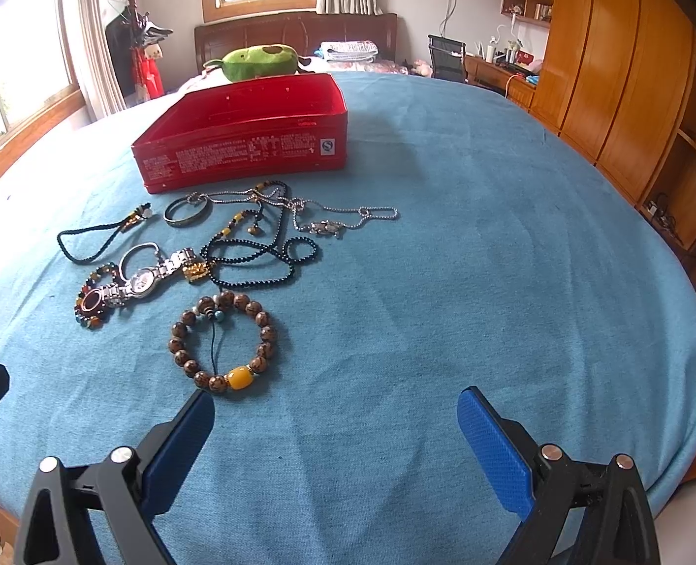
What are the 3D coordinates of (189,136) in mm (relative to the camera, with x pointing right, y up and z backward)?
(-165, 158, -263)

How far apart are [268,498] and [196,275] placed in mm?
177

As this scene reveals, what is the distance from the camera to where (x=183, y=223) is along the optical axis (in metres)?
0.264

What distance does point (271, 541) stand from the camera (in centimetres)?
11.6

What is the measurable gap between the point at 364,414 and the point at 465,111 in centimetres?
61.1

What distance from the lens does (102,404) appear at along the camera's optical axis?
152mm

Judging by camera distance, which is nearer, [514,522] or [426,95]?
[514,522]

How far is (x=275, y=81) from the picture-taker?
0.416 m

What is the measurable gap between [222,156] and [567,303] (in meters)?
0.380

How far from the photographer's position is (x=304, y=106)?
455mm

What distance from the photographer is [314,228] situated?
0.853 feet

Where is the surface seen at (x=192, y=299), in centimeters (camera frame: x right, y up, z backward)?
(-12.1, -1.2, -21.3)

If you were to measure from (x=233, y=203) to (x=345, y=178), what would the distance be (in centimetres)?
12.2

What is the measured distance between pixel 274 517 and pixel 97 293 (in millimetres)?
238

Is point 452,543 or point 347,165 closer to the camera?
point 452,543

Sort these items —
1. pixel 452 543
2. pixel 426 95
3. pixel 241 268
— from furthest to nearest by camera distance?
pixel 426 95, pixel 241 268, pixel 452 543

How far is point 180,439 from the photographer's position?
0.239ft

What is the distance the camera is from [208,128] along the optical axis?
0.858 feet

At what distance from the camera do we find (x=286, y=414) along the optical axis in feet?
0.545

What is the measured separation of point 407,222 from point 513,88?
2424mm

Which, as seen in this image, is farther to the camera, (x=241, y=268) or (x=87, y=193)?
(x=87, y=193)

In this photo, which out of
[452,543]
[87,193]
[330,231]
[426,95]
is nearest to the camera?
[452,543]

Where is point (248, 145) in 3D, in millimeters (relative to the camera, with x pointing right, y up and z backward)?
(-104, 148, -288)
